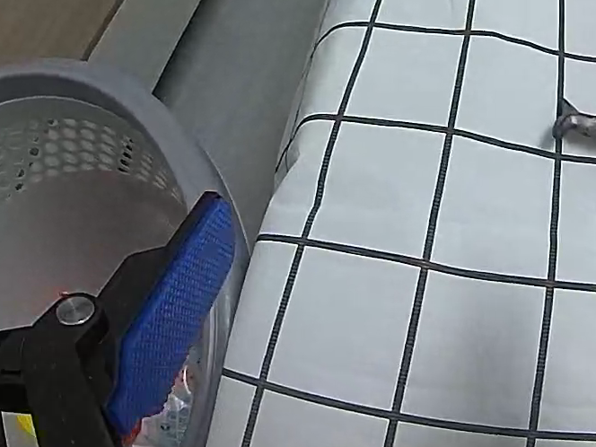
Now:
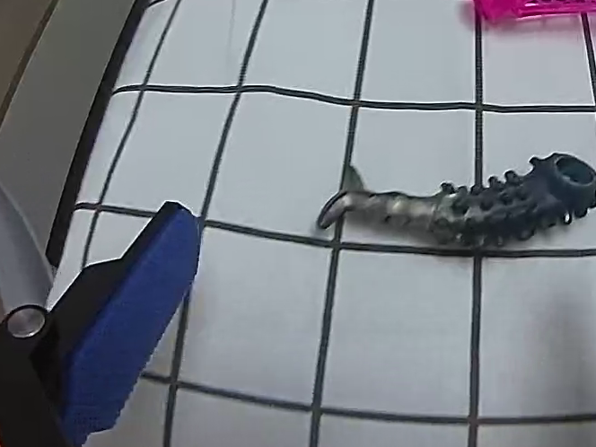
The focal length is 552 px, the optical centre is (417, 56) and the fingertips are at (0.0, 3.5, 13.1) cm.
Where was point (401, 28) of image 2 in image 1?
[588, 4]
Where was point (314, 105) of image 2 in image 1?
[530, 51]
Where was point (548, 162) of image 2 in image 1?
out of view
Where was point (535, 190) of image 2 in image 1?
out of view
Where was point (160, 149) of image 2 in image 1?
[398, 73]
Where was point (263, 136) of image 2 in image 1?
[493, 70]
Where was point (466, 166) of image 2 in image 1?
out of view
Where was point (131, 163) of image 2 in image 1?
[369, 83]
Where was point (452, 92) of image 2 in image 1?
out of view
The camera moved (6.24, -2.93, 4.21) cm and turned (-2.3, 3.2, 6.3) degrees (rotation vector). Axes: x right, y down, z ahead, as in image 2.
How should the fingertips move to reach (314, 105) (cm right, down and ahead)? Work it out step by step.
Match in image 1: (530, 51)
Lens distortion: small
Without the rotation = (530, 51) rotated by (2.3, -3.2, -6.3) degrees = (496, 18)
Disparity in x = 496 - 314 = 182 px
Pixels from centre = 496 - 417 = 79 px
Depth = (focal length * move right - pixels from centre * move ahead) / disparity = (552 * 6.24 - 79 * 4.21) / 182 = (3444.48 - 332.59) / 182 = 3111.89 / 182 = 17.1 cm
Right of the camera = (x - centre x) * depth / focal length = (314 - 417) * 17.1 / 552 = -3.2 cm
Down from the camera = (y - centre y) * depth / focal length = (105 - 56) * 17.1 / 552 = 1.5 cm
From the fingertips = (right, down, depth) - fingertips = (-3.2, 1.5, 17.1) - (0.0, 3.5, 13.1) = (-3.2, -2.0, 4.0) cm
Would the fingertips close on that exact spot? no
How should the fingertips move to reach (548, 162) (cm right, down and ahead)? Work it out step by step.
Match in image 1: out of view, so can't triangulate
Estimated depth: about 14.2 cm
Right of the camera = (x - centre x) * depth / focal length = (548 - 417) * 14.2 / 552 = 3.4 cm
Down from the camera = (y - centre y) * depth / focal length = (162 - 56) * 14.2 / 552 = 2.7 cm
From the fingertips = (right, down, depth) - fingertips = (3.4, 2.7, 14.2) - (0.0, 3.5, 13.1) = (3.4, -0.8, 1.1) cm
Would the fingertips close on that exact spot? maybe
